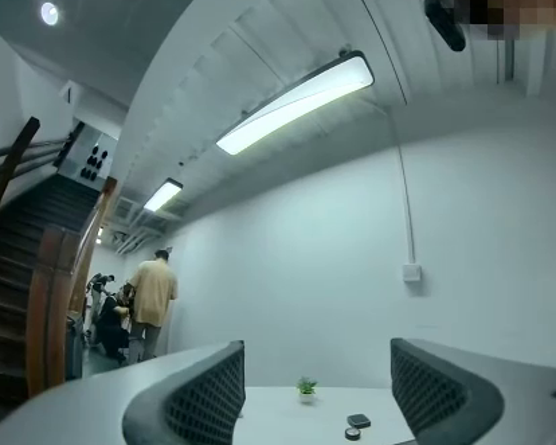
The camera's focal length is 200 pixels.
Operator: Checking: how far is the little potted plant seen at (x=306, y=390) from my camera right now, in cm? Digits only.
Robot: 66
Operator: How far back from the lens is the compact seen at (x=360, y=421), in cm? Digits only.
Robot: 45
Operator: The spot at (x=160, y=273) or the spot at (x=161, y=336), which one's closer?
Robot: spot at (x=160, y=273)
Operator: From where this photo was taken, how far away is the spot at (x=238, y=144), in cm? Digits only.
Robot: 154
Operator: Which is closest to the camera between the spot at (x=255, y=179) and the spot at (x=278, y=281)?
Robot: spot at (x=278, y=281)
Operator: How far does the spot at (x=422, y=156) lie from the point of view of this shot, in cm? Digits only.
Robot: 103
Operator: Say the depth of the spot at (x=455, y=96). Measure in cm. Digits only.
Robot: 97
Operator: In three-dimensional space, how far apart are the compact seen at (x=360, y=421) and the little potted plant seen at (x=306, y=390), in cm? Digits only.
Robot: 26
